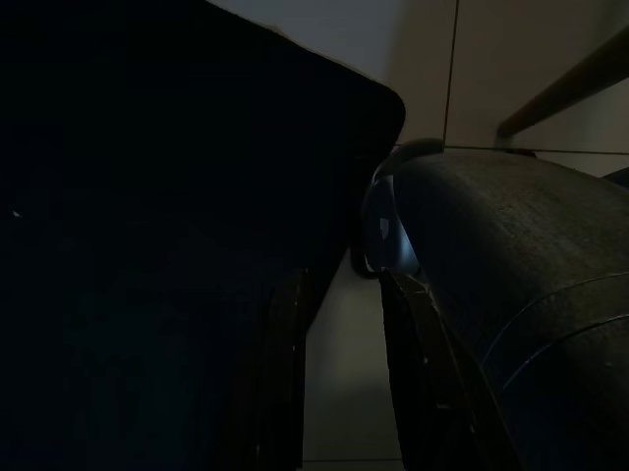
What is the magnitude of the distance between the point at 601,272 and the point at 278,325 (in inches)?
3.84

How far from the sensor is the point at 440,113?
1.957 feet

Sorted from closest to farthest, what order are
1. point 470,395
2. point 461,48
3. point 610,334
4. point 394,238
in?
point 470,395 < point 610,334 < point 394,238 < point 461,48

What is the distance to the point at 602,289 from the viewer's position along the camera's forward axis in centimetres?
11.2

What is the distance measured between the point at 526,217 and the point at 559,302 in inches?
1.60

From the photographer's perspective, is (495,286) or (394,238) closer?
(495,286)

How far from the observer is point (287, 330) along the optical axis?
80mm

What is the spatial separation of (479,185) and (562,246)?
5.4 centimetres

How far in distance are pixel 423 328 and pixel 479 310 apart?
5.7 cm

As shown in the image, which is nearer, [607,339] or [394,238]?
[607,339]

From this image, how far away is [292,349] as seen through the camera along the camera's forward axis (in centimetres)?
7.6

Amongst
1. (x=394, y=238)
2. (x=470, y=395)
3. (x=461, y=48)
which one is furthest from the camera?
(x=461, y=48)

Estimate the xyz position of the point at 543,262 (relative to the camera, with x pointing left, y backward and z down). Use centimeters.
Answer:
(-7.1, -12.5, 0.9)

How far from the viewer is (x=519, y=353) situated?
11.2 centimetres

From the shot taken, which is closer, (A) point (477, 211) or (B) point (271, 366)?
(B) point (271, 366)

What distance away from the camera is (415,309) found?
3.27 inches

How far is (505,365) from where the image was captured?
0.115 meters

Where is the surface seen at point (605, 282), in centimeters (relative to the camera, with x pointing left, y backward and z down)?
(-8.2, -11.4, 1.4)

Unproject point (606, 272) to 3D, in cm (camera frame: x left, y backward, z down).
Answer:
(-8.4, -11.6, 1.1)

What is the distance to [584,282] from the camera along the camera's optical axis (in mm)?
115

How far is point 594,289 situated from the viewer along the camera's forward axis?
0.369 ft

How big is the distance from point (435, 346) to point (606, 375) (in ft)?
0.219
